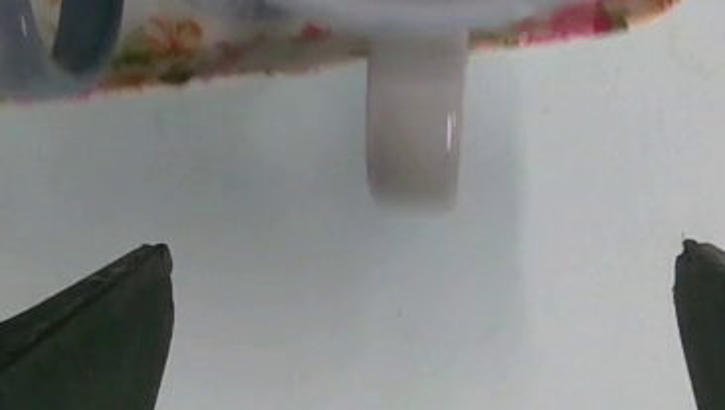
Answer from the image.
The camera sees the spot at x=678, y=38 at a depth of 19.5 centimeters.
Between the spot at x=222, y=331 and the spot at x=444, y=286, the distance is 5.7 centimeters.
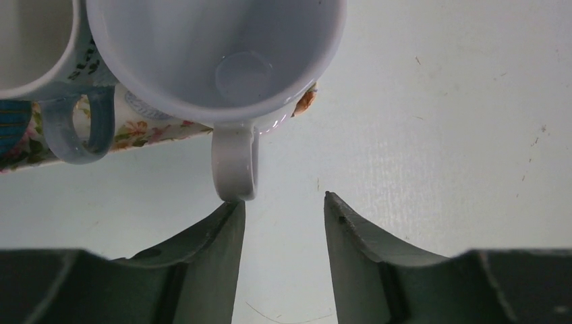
The camera sees the spot at x=65, y=110 at a depth of 12.8 centimeters.
Between the spot at x=207, y=208 and the spot at x=369, y=306, the distance is 16.3 centimeters.
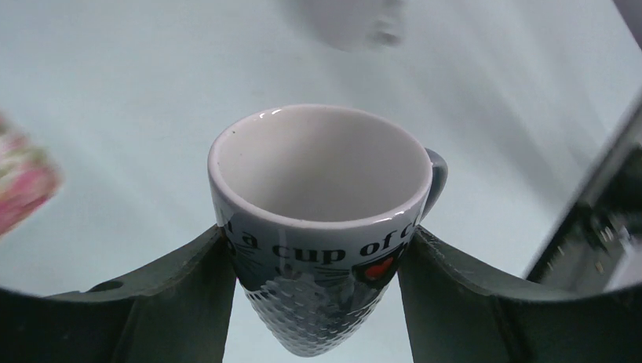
The camera sees the spot at x=443, y=340 at a depth of 8.6 centimeters.
Between the spot at x=47, y=338 and the spot at x=30, y=122, the distance is 33.0 centimeters.
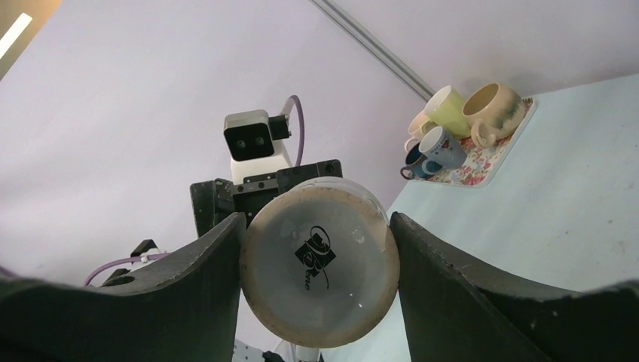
The camera sees the spot at x=337, y=233 at a depth of 12.1 centimeters.
Between the spot at x=383, y=185 and the spot at x=510, y=65, the distance is 43.7 centimeters.
